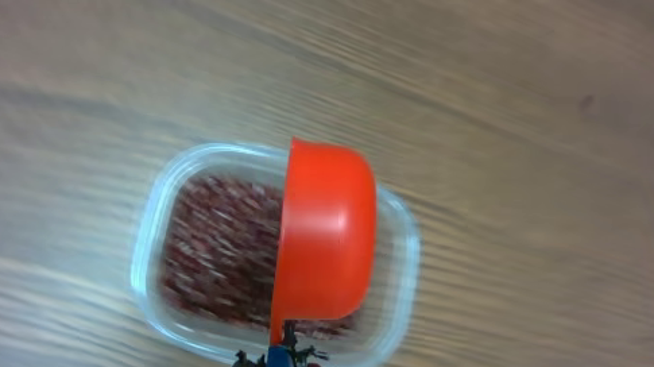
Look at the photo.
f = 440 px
Starting from the middle of the photo, should the arm slide right or left to avoid the bowl located at (206, 336)? Format: JSON
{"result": "right"}
Hooking the bowl located at (206, 336) and towing it rightward across the picture would take it which way, away from the centre or toward the centre? Format: JSON
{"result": "toward the centre"}
